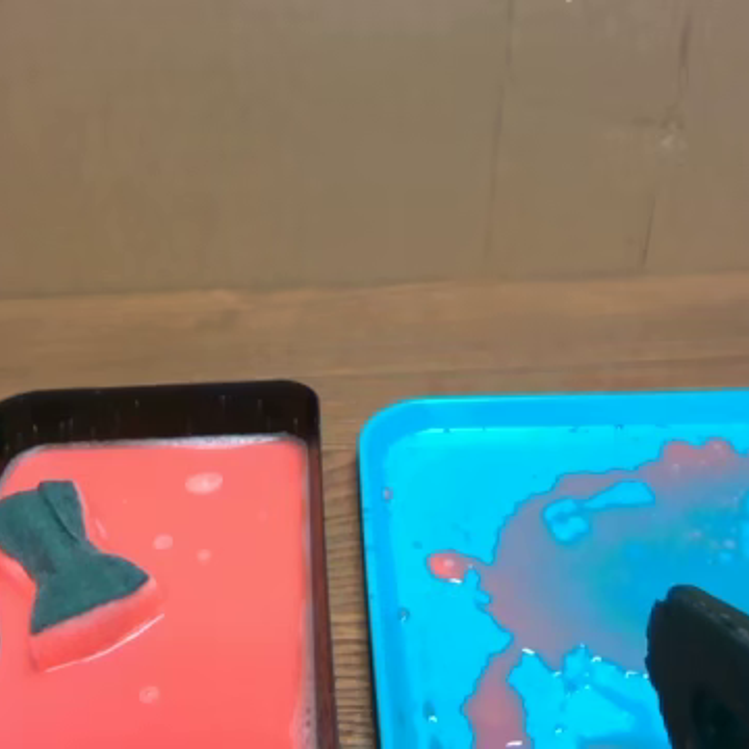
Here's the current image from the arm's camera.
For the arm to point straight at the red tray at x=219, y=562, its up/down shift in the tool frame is 0.151 metres down.
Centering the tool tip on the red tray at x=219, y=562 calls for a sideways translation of 0.050 metres left.
